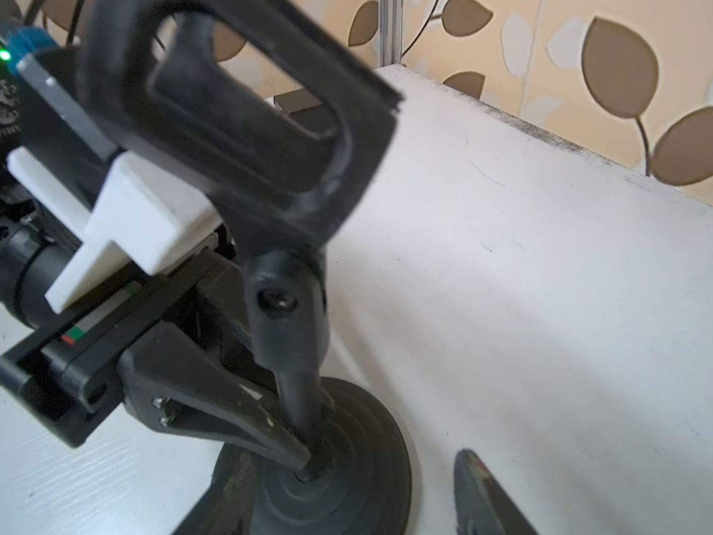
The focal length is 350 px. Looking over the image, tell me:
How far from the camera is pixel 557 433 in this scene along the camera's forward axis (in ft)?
0.702

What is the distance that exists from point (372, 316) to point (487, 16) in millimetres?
480

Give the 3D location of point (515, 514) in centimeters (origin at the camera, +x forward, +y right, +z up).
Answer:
(7.1, 3.2, -4.7)

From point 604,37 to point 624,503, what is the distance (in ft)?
1.446

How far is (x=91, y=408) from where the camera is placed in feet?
0.401

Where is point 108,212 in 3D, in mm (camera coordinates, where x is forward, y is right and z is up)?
(87, -63, 13)

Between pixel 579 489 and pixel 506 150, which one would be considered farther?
pixel 506 150

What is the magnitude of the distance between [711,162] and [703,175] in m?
0.013

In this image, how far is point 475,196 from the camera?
1.267ft

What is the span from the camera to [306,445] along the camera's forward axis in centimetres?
15.2

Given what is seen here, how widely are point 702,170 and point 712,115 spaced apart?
0.051 meters

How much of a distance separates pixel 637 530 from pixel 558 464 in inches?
1.61

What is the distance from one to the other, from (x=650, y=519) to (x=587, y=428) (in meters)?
0.046

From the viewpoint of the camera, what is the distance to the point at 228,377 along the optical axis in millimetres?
139

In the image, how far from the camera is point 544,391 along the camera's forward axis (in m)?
0.232

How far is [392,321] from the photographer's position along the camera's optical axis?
27.6 cm

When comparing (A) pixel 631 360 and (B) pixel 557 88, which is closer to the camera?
(A) pixel 631 360

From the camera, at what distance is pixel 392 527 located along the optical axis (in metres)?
0.180

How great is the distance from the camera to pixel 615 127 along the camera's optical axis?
1.396ft

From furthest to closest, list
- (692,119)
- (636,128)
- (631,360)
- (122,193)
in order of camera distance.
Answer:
(636,128), (692,119), (631,360), (122,193)

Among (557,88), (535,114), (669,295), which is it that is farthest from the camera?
(535,114)

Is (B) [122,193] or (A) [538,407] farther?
(A) [538,407]

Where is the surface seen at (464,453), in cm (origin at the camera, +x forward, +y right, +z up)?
(10.0, 3.1, -5.0)
